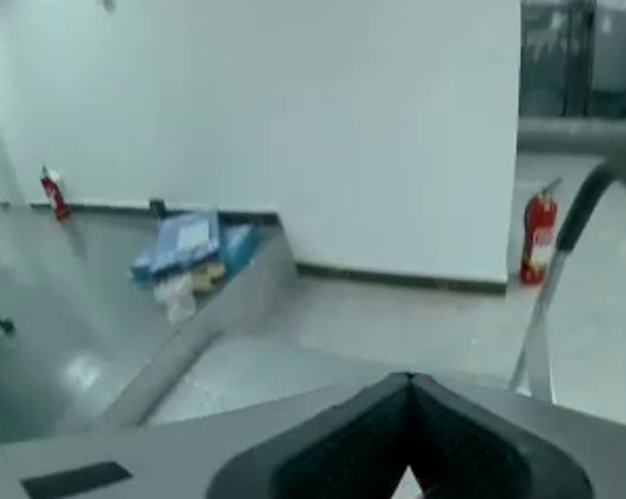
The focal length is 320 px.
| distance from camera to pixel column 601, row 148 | 2.13 metres |
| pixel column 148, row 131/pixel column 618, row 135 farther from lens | Pixel column 618, row 135 |
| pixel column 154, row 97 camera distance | 1.52 metres |
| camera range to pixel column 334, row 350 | 1.25 metres |
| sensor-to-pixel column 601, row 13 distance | 1.70 metres |
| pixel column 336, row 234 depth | 1.46 metres |
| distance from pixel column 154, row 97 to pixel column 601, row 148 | 3.62 metres |
